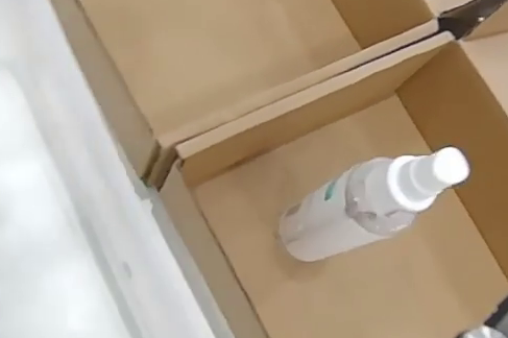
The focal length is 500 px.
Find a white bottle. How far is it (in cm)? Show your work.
Position in the image: (373, 200)
Edge pixels: (356, 166), (391, 235)
Span in the image = √((391 - 356)² + (235 - 166)²) = 77 px
Actual span ≈ 3.7 cm
Depth = focal length × actual span / span in the image = 500 × 3.7 / 77 = 24.0 cm
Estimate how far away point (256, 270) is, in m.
0.311
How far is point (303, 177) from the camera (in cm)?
33.7
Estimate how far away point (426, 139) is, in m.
0.373
